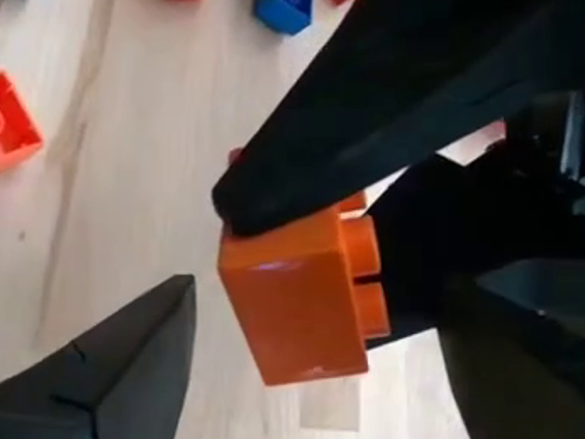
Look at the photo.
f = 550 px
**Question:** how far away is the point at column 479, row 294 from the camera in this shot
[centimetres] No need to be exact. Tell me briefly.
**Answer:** The point at column 479, row 294 sits about 9 centimeters away.

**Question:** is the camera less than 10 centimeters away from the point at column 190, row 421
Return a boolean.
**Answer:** False

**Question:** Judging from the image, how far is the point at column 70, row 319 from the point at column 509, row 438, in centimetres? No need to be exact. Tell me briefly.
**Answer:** approx 18 centimeters

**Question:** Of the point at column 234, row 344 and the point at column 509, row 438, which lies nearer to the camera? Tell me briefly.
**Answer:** Looks like the point at column 509, row 438.

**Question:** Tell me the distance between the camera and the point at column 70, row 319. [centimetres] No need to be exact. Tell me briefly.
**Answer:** 22 centimeters from the camera.

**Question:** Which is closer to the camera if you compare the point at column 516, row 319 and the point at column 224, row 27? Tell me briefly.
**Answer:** the point at column 516, row 319

